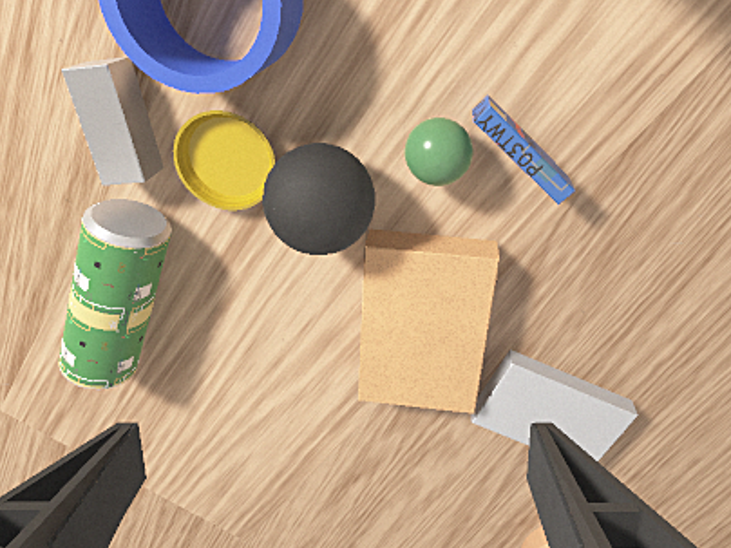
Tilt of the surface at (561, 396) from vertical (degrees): 89 deg
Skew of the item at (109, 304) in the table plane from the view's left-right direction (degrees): 69 deg
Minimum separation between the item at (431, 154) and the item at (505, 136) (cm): 0.8 cm
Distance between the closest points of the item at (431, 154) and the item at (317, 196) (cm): 2.3 cm
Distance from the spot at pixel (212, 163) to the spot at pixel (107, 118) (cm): 6.6 cm
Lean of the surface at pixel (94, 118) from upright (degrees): 90 deg
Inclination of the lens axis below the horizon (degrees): 59 deg
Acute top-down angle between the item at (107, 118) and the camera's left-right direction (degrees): 82 deg
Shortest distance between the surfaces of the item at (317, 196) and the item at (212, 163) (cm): 0.7 cm
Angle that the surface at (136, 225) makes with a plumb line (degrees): 0 deg
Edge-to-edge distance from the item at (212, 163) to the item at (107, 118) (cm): 1.4 cm
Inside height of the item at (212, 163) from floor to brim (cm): 0.9 cm
